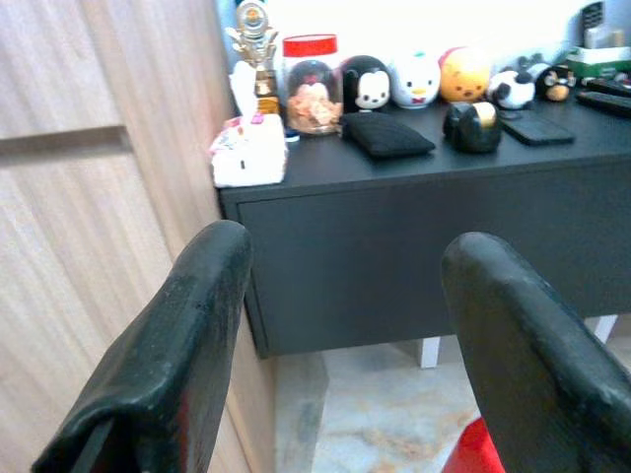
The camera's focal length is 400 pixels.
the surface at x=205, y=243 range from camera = 0.089 m
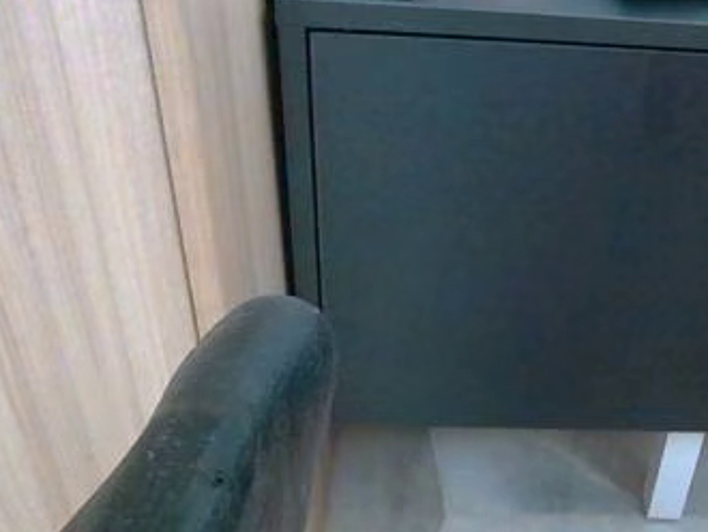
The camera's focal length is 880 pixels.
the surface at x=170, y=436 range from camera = 0.073 m
